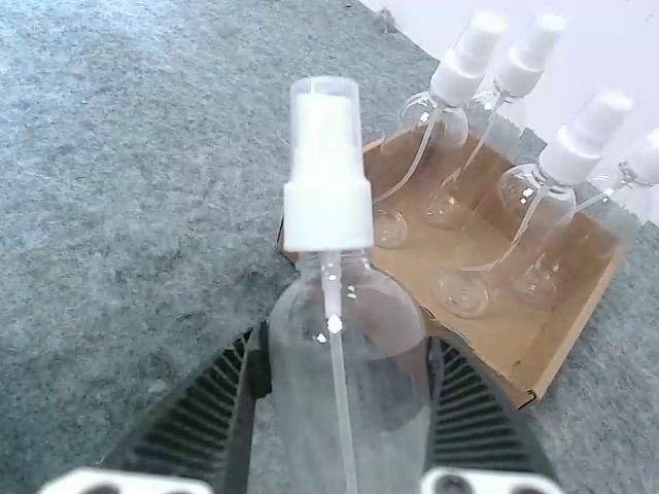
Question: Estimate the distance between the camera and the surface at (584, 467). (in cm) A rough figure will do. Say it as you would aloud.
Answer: twenty-five centimetres

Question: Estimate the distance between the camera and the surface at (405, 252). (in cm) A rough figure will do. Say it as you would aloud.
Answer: thirty-two centimetres

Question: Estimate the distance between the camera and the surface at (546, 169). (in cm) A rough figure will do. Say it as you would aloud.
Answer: twenty-three centimetres

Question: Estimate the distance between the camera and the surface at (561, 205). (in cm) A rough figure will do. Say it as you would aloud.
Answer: twenty-five centimetres

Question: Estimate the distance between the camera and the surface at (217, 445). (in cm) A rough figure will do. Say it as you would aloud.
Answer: nine centimetres

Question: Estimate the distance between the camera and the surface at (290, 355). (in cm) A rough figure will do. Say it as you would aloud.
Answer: twelve centimetres

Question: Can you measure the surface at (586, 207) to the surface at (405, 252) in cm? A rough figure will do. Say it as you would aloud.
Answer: eleven centimetres

